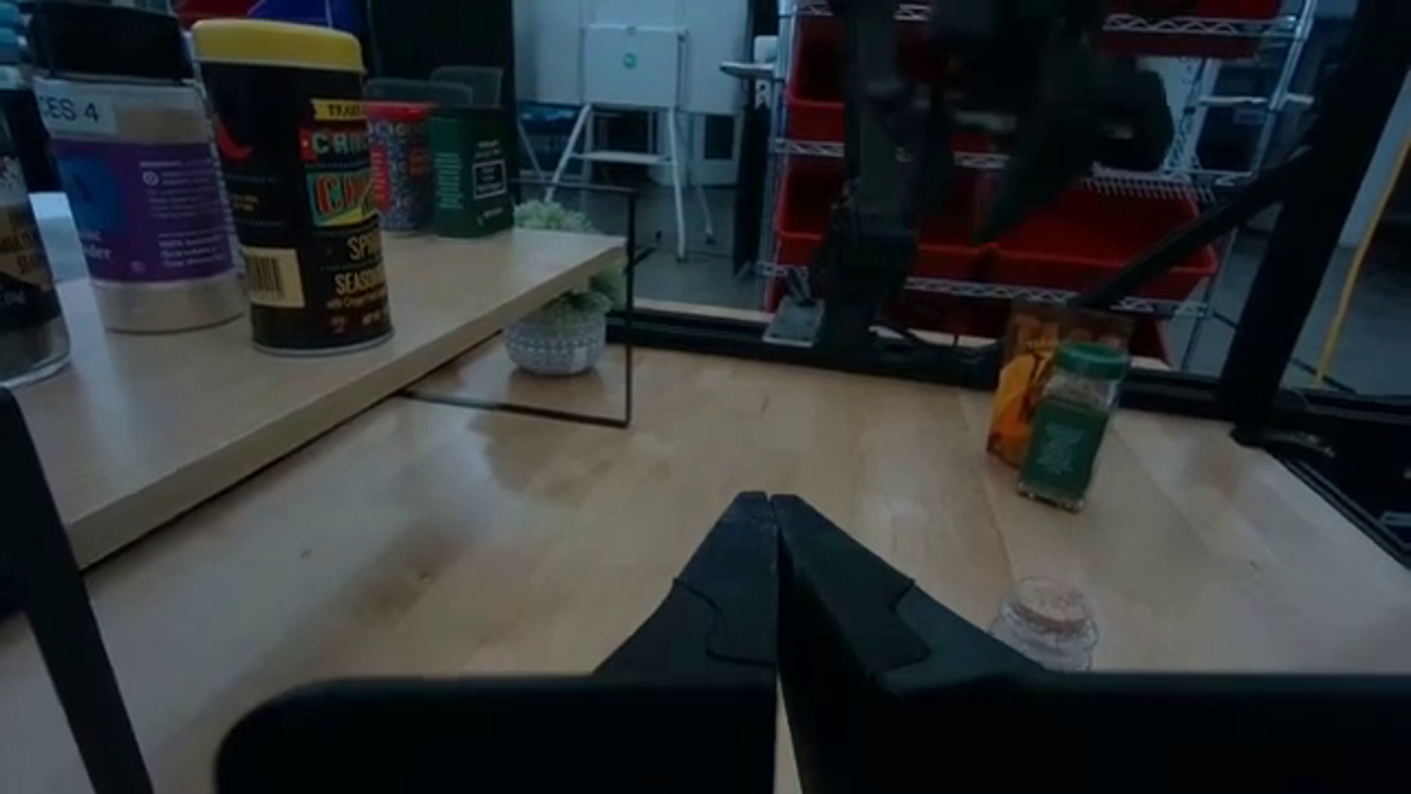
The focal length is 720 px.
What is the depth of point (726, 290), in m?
3.408
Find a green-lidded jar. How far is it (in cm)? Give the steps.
Position in the image: (1074, 409)
Edges: (1045, 500), (1097, 343)
Span in the image = √((1097 - 1045)² + (500 - 343)²) = 165 px
Real span ≈ 11.0 cm
Depth = focal length · real span / span in the image = 720 · 11.0 / 165 = 48.0 cm
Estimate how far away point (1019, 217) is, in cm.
41.7
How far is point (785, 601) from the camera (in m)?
0.081
